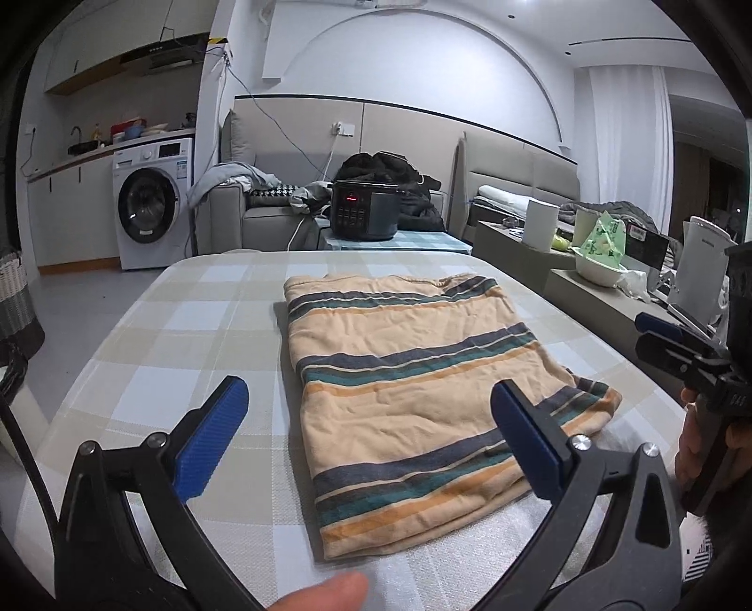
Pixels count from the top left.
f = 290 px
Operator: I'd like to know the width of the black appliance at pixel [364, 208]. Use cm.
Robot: 31.0 centimeters
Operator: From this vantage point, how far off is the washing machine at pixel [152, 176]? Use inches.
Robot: 60.8 inches
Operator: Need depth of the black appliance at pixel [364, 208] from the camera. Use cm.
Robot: 117.1 centimeters
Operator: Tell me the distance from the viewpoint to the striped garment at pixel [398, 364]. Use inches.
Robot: 10.0 inches
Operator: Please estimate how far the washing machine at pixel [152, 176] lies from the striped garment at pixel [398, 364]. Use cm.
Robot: 227.0 centimeters
